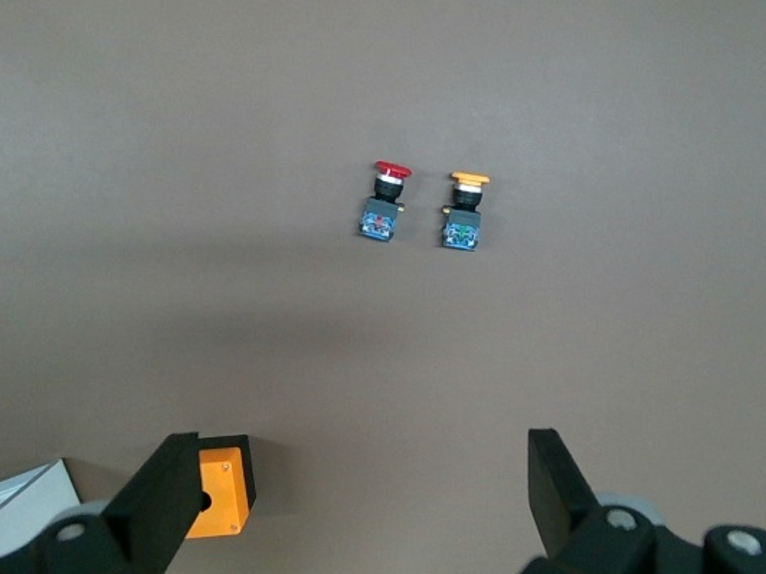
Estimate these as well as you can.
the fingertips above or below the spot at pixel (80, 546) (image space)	Above
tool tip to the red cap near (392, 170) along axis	40.3 centimetres
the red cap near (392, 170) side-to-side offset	Right: 0.6 centimetres
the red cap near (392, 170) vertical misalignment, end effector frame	Up: 8.1 centimetres
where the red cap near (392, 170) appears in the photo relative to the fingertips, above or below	Above
